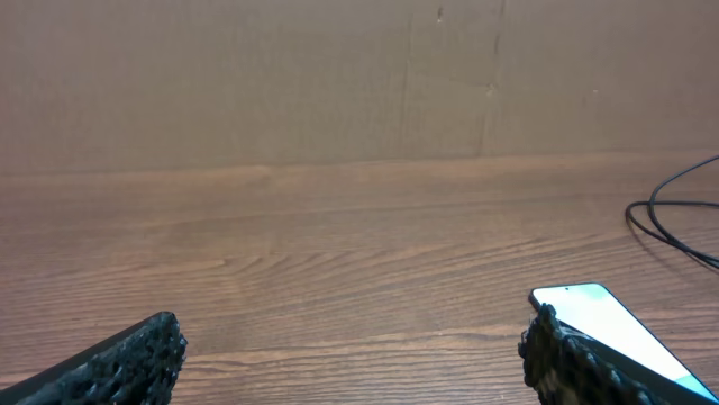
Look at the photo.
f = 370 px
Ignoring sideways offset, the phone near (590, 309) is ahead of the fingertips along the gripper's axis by 17.8 centimeters.
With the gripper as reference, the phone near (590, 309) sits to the right.
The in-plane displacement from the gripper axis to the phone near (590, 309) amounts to 20.5 centimeters right and 15.5 centimeters down.
